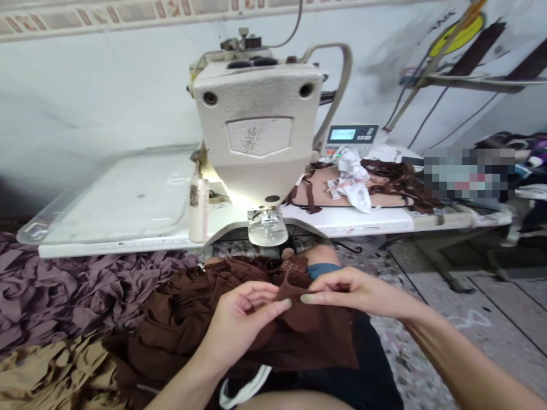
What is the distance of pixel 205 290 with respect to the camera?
1.300 feet

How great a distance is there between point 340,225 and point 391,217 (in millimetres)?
135

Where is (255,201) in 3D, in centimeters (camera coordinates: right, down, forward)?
(-2.3, -0.5, 21.6)

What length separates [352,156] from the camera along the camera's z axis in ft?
1.906

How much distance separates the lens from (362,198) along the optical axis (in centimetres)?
51.4

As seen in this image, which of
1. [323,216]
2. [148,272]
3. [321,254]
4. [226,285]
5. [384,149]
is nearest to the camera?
[226,285]

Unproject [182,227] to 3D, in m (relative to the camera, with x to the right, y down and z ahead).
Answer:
(-0.244, 0.079, 0.452)

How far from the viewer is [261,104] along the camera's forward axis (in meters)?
0.115

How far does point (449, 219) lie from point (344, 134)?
1.389 ft

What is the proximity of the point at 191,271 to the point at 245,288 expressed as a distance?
0.290m

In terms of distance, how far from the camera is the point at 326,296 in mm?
261

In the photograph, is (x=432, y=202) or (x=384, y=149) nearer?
(x=432, y=202)

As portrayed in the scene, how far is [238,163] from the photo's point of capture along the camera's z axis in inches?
6.06

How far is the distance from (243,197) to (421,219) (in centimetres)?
50.5

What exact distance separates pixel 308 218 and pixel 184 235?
1.087 ft

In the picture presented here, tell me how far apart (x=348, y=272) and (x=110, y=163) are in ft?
3.111

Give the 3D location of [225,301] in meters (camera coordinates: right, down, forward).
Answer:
(-0.070, 0.183, 0.248)

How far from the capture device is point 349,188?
53.6 centimetres

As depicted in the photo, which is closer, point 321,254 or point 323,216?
point 323,216

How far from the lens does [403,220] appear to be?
0.501 metres

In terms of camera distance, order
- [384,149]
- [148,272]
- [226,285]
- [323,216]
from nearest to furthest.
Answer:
[226,285] < [323,216] < [384,149] < [148,272]

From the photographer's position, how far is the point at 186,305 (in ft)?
1.175

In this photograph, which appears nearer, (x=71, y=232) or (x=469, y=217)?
(x=71, y=232)
